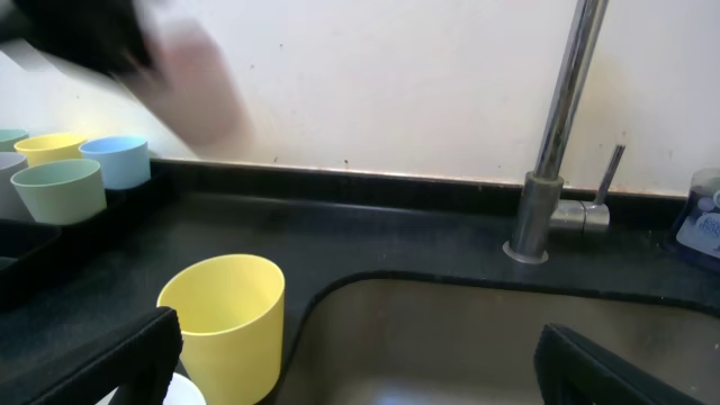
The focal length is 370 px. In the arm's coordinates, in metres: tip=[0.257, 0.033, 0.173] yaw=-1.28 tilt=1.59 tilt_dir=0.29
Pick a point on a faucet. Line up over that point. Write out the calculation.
Faucet: at (546, 213)
Going straight down, the gripper lands: below the picture
Gap right in the picture ≈ 0.178 m
Gap up in the picture ≈ 0.252 m
Picture right, in the arm's axes = (cos(yaw), sin(yaw)) = (cos(-1.28), sin(-1.28)) = (0.287, -0.958)
Picture up, in the arm's axes = (-sin(yaw), cos(yaw)) = (0.958, 0.287)
Move = gap right × picture right + gap up × picture up = 0.178 × (0.287, -0.958) + 0.252 × (0.958, 0.287) = (0.293, -0.098) m
New position = tip + move = (0.257, 0.033) + (0.293, -0.098) = (0.550, -0.065) m
Length of the move = √(0.293² + (-0.098)²) = 0.309 m
Already lined up (within 0.02 m)? 0.309 ≥ 0.02, so no
